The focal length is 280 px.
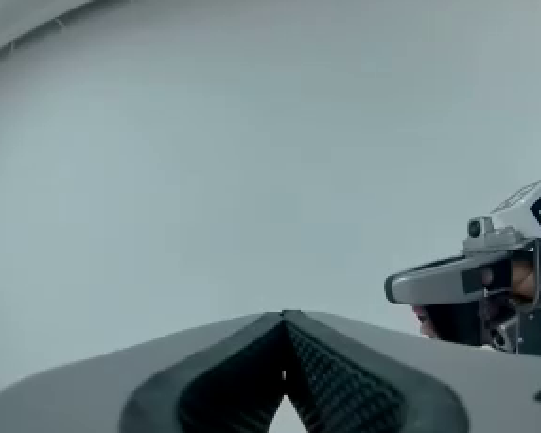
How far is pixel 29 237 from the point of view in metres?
1.18

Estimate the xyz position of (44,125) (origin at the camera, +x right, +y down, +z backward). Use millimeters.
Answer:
(-1239, -452, -1269)

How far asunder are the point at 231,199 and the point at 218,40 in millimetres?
729

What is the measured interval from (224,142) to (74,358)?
1.09m

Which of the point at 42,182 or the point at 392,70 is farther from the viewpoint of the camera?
the point at 42,182

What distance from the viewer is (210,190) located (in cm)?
99.5

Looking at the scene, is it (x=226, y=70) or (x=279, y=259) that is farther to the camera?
(x=226, y=70)

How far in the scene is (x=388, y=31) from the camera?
934 millimetres

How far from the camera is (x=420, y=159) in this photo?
851 mm

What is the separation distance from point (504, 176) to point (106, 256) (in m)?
1.47

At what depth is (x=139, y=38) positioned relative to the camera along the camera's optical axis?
120.9 cm

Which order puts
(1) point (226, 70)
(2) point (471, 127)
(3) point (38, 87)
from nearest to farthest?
1. (2) point (471, 127)
2. (1) point (226, 70)
3. (3) point (38, 87)

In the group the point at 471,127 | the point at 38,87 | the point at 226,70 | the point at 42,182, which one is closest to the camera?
the point at 471,127

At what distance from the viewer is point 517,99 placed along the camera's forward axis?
0.79 meters

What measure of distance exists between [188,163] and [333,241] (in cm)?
59.3

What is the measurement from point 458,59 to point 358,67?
401mm

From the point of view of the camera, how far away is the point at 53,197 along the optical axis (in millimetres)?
1169

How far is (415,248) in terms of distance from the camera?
82.2 centimetres

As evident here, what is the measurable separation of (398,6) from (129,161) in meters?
1.32

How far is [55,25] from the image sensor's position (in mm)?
1437

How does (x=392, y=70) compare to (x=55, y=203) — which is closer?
(x=392, y=70)

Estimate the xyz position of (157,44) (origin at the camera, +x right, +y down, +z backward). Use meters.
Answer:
(-0.556, -0.819, -1.171)

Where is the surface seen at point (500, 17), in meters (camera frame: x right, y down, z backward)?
(1.002, -0.815, -0.835)
